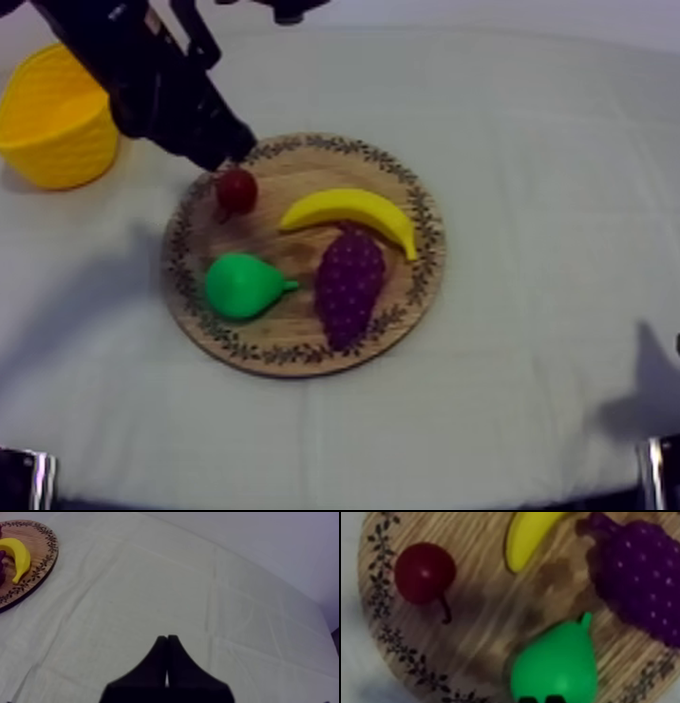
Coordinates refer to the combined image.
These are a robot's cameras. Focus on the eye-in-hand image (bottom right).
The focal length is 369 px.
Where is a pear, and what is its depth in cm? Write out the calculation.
Pixel: (556, 670)
Opposite edges: (511, 671), (595, 663)
Apparent size = √((595 - 511)² + (671 - 663)²) = 84 px
Physical size ≈ 6.8 cm
Distance from the camera = focal length · physical size / apparent size = 369 · 6.8 / 84 = 29.9 cm
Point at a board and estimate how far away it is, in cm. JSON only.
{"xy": [482, 601], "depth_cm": 32.9}
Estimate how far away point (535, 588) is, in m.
0.329
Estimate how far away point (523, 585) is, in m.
0.329
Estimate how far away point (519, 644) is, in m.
0.335
